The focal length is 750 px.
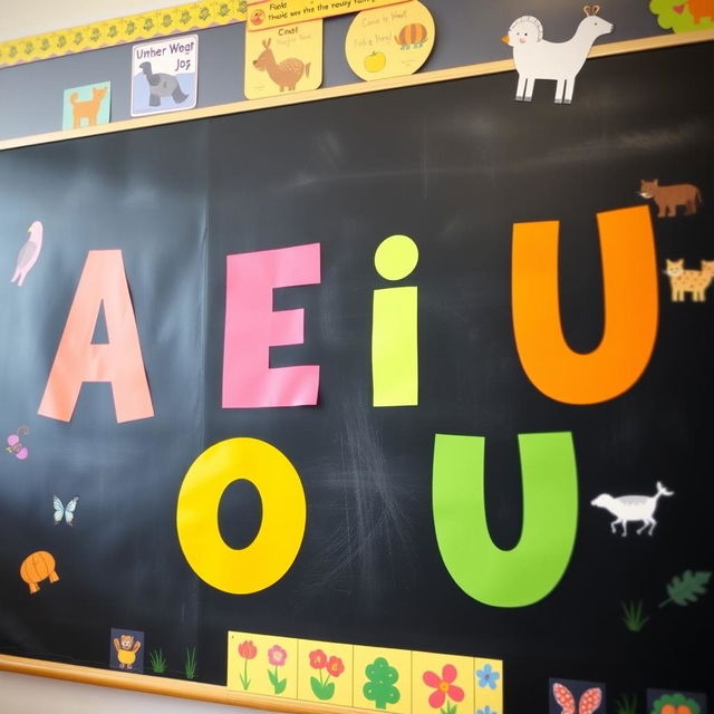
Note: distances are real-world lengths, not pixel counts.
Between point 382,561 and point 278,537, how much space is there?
0.83ft

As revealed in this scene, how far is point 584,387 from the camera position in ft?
4.98

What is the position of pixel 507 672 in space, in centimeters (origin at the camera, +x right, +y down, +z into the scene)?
(31, 64, 152)

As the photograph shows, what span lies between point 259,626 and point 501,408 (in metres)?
0.75

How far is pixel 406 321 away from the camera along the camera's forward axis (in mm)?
1656

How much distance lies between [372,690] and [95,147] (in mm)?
1524

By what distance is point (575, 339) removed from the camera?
1.53 metres

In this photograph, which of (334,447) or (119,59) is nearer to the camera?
(334,447)

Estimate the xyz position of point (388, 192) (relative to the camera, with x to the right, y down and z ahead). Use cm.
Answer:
(7, -38, 170)

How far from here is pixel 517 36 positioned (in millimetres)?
1619

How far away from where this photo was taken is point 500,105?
5.34 feet

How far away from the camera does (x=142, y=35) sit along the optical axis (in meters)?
1.97

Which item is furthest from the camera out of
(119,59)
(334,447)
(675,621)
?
(119,59)

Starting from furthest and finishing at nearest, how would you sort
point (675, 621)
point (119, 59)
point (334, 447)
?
point (119, 59)
point (334, 447)
point (675, 621)

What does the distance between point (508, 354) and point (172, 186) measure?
96 cm

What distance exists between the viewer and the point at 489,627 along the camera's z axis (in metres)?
1.54

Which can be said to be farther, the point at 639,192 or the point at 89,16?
the point at 89,16

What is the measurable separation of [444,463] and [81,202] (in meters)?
1.20

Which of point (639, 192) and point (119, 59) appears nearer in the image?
point (639, 192)

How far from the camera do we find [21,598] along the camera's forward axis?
196cm

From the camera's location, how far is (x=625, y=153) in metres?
1.53

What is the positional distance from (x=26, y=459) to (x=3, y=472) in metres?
0.08

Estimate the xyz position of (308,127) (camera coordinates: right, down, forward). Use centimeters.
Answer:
(-12, -55, 178)
